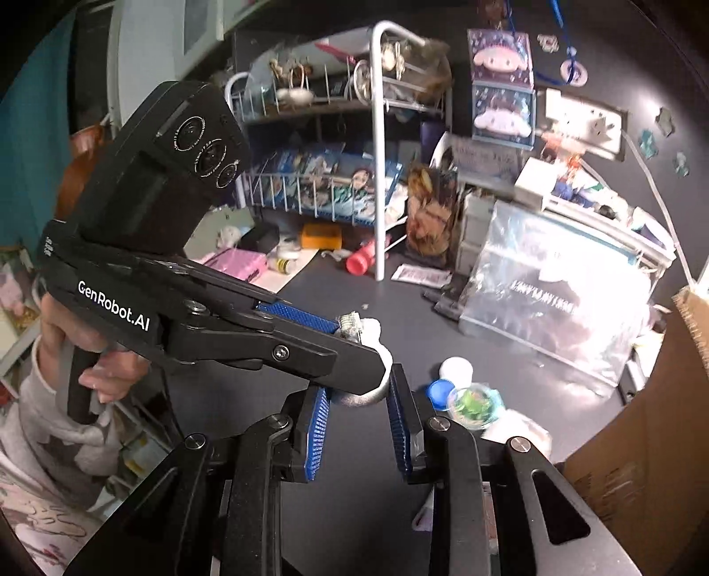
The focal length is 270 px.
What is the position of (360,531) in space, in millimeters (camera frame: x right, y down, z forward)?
(5, 164, 143)

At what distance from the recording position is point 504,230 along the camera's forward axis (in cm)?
27.1

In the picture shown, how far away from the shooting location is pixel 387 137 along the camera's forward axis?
0.504 metres

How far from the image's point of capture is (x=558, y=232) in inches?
9.45

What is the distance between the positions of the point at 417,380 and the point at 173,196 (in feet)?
0.803

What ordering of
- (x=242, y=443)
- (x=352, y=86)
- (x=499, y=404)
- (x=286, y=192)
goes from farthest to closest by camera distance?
(x=286, y=192) → (x=352, y=86) → (x=499, y=404) → (x=242, y=443)

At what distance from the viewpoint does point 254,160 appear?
50.4 cm

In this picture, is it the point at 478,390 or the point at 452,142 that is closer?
the point at 478,390

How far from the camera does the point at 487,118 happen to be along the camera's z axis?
0.262 m

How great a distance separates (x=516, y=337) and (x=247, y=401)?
290mm

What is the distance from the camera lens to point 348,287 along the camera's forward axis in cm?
38.2

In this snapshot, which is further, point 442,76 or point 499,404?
point 442,76

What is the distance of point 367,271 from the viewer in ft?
1.352

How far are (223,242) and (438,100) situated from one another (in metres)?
0.476

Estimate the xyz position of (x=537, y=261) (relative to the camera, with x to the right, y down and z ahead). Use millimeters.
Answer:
(204, -45, 252)

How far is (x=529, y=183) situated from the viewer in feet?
0.792

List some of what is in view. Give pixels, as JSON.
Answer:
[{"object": "white wire rack", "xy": [377, 146]}, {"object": "white toy", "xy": [370, 330]}]

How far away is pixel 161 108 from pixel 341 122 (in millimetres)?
456
